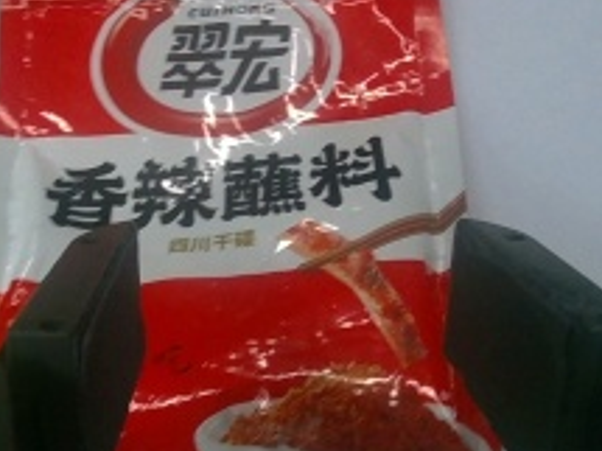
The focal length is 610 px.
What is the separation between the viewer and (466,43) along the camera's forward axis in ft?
0.736

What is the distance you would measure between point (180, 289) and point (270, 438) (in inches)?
1.87

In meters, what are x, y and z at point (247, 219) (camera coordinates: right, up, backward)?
(-0.017, 0.002, -0.185)

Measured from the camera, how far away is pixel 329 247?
0.577 ft

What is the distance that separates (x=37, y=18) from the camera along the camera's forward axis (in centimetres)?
21.1

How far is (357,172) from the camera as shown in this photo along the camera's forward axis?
19.1cm

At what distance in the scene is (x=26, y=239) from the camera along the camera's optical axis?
18.8cm

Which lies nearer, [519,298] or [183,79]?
[519,298]

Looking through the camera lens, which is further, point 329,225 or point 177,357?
point 329,225

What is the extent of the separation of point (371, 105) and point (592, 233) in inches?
3.09

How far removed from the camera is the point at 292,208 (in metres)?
0.185

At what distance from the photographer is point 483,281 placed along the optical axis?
3.64 inches

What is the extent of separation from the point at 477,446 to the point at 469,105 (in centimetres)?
11.3

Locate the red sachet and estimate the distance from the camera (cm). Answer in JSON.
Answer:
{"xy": [225, 208], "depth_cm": 18.9}

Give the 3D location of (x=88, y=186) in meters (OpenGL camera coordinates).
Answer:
(-0.070, 0.013, -0.195)

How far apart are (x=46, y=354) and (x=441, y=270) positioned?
0.128m

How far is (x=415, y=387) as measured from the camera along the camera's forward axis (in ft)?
0.510

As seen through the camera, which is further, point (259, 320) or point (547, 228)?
point (547, 228)
